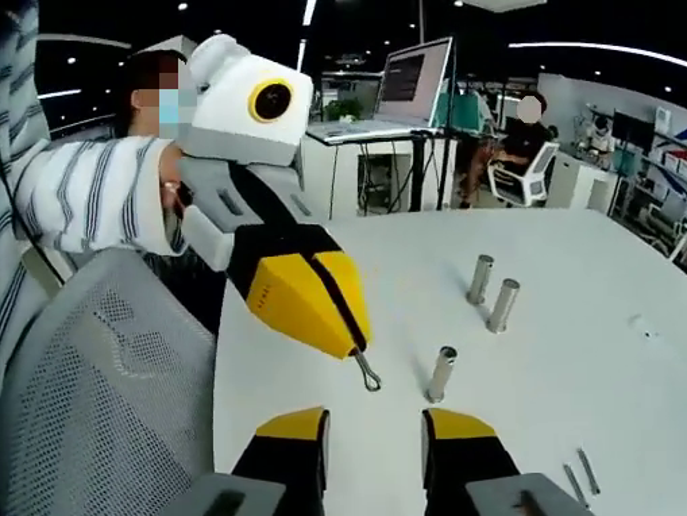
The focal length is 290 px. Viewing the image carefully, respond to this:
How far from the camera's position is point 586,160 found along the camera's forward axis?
284.3 cm

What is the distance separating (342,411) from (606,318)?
0.406m

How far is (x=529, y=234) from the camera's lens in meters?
0.529

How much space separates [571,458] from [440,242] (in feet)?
1.318

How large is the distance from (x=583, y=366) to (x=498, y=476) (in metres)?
0.295

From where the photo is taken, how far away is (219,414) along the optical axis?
8.54 inches

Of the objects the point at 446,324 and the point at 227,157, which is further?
the point at 446,324

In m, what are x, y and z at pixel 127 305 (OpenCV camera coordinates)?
(-0.205, 0.039, 0.211)

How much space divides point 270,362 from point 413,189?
749 millimetres

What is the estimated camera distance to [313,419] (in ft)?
0.306

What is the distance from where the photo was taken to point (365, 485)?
16.1 cm

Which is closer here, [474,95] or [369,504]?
[369,504]

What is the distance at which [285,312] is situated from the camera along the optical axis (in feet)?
0.352

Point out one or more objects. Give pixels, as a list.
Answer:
- cotter pin [370, 377]

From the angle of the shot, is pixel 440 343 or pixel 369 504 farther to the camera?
pixel 440 343

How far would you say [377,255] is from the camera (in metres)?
0.452

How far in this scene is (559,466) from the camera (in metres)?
0.139

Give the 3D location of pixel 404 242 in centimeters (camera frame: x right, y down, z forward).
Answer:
(10.5, -2.8, 48.8)
